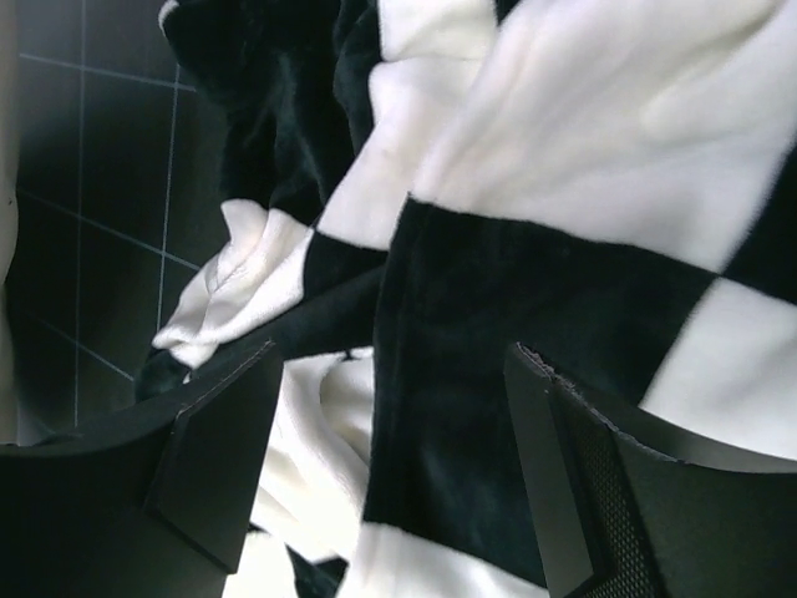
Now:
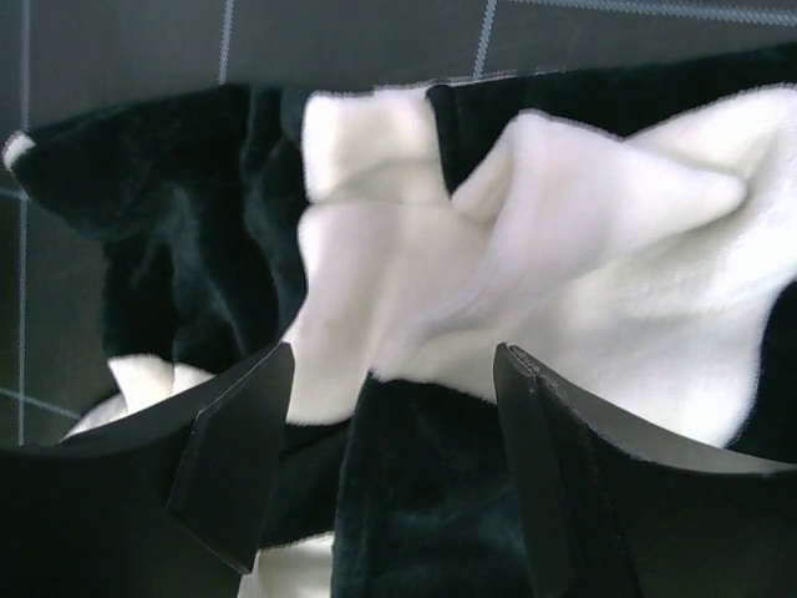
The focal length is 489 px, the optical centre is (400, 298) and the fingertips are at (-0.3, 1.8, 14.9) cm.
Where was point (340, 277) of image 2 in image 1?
[401, 117]
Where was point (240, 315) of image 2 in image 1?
[324, 169]
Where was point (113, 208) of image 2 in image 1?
[232, 67]
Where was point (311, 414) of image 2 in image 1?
[366, 238]
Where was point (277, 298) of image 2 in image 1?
[352, 147]
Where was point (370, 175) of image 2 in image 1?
[435, 34]
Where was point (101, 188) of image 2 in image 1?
[224, 49]
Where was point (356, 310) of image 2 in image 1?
[412, 145]
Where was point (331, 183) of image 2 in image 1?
[402, 42]
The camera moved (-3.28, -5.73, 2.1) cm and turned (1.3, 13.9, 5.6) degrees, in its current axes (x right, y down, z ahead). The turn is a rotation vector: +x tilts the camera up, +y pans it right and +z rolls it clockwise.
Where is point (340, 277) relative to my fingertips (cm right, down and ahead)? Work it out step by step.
Same point in image 1: (401, 117)
Lens distortion: small
Without the rotation = (401, 117) rotated by (-1.3, -13.9, -5.6) degrees = (263, 130)
Shift in y = 130 - 277 = -147 px
Pixels from centre = 130 - 298 = -168 px
Depth = (focal length * move down - pixels from centre * move ahead) / shift = (489 * (-5.73) - (-168) * 2.1) / (-147) = (-2801.97 - (-352.8)) / (-147) = -2449.17 / (-147) = 16.7 cm
Right of the camera = (x - centre x) * depth / focal length = (340 - 400) * 16.7 / 489 = -2.0 cm
Down from the camera = (y - centre y) * depth / focal length = (277 - 298) * 16.7 / 489 = -0.7 cm
Offset = (right, down, depth) - fingertips = (-2.0, -0.7, 16.7) - (-0.3, 1.8, 14.9) = (-1.7, -2.5, 1.8) cm
Would the fingertips close on that exact spot? no
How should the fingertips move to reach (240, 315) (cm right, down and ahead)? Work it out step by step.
Same point in image 1: (324, 169)
Lens distortion: small
Without the rotation = (324, 169) rotated by (-1.3, -13.9, -5.6) degrees = (183, 186)
Shift in y = 186 - 315 = -129 px
Pixels from centre = 186 - 298 = -112 px
Depth = (focal length * move down - pixels from centre * move ahead) / shift = (489 * (-5.73) - (-112) * 2.1) / (-129) = (-2801.97 - (-235.2)) / (-129) = -2566.77 / (-129) = 19.9 cm
Right of the camera = (x - centre x) * depth / focal length = (240 - 400) * 19.9 / 489 = -6.5 cm
Down from the camera = (y - centre y) * depth / focal length = (315 - 298) * 19.9 / 489 = 0.7 cm
Offset = (right, down, depth) - fingertips = (-6.5, 0.7, 19.9) - (-0.3, 1.8, 14.9) = (-6.2, -1.1, 5.0) cm
Would the fingertips close on that exact spot? no
